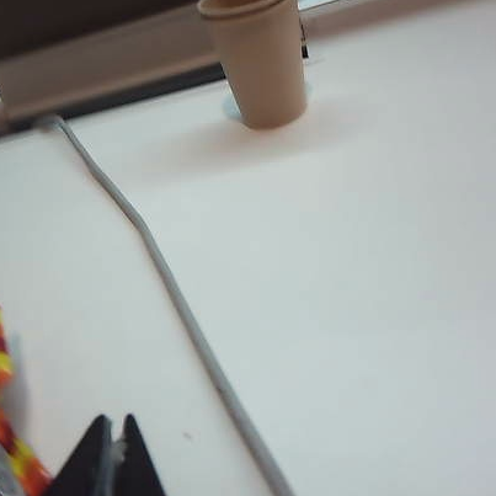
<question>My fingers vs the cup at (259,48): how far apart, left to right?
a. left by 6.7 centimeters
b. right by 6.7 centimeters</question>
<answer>b. right by 6.7 centimeters</answer>
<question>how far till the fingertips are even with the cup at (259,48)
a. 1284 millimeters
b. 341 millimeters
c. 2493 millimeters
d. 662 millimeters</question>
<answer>b. 341 millimeters</answer>
